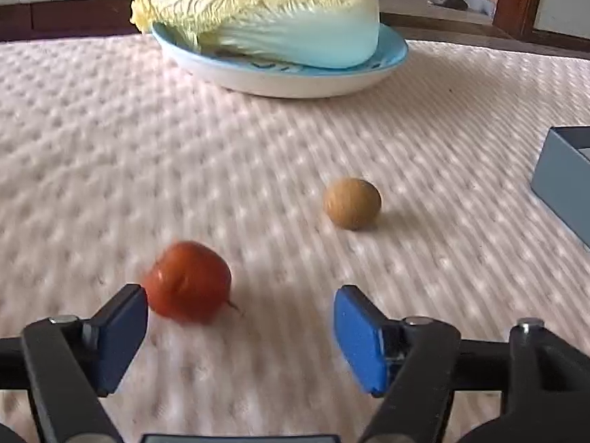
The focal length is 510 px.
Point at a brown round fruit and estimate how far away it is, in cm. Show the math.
Pixel: (354, 203)
Opposite edges: (324, 204), (381, 204)
Span in the image = 381 - 324 = 57 px
Actual span ≈ 2.7 cm
Distance = focal length · actual span / span in the image = 510 · 2.7 / 57 = 24.2 cm
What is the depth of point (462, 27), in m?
2.42
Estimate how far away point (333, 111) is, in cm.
34.0
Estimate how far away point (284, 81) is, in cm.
31.6
